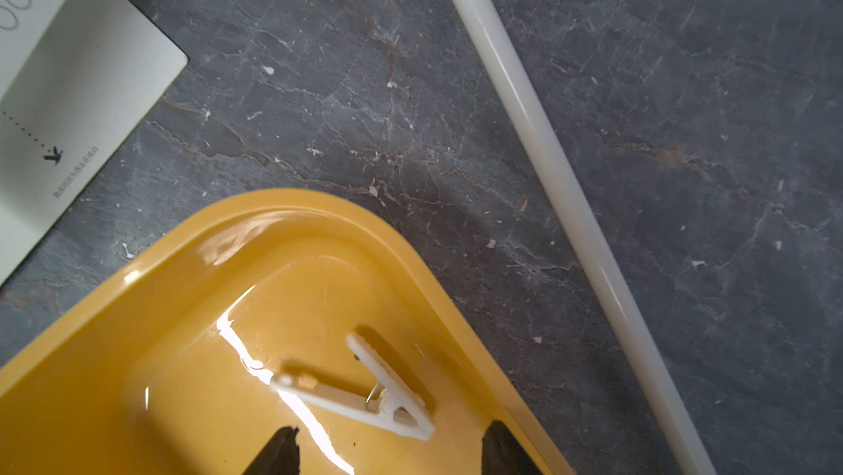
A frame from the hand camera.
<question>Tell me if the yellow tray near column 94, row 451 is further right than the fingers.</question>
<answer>No.</answer>
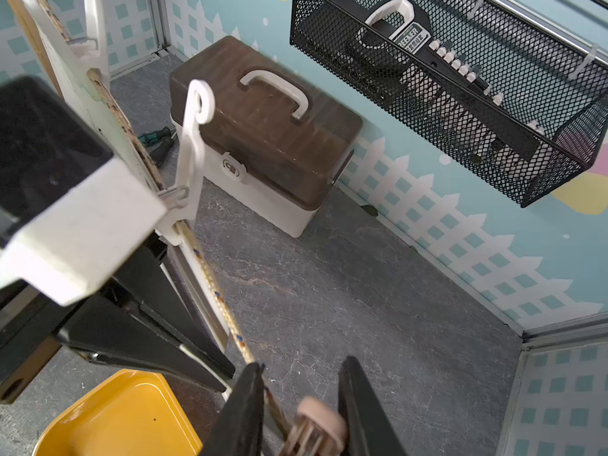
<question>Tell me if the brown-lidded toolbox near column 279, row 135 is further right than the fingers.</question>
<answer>No.</answer>
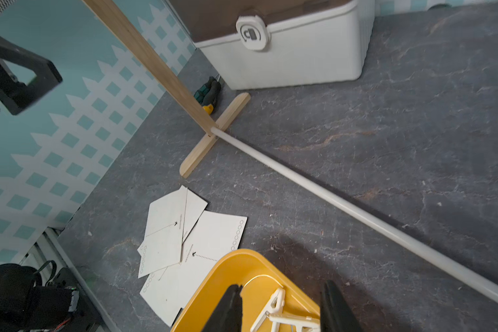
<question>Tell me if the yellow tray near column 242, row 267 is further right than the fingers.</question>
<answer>No.</answer>
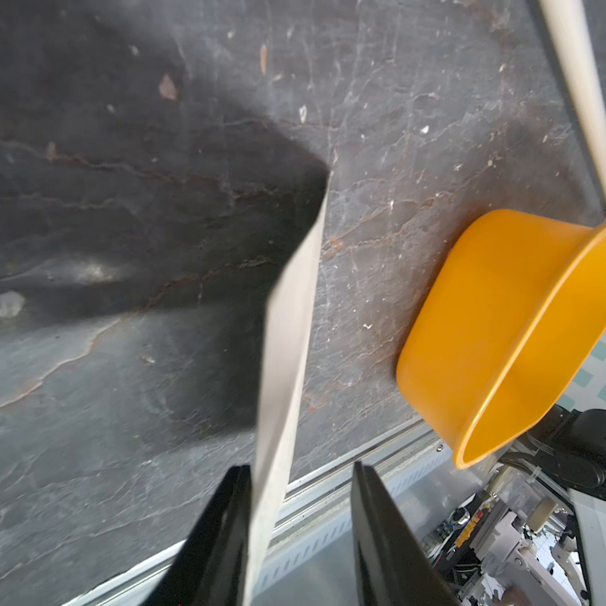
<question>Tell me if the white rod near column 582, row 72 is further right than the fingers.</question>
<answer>Yes.</answer>
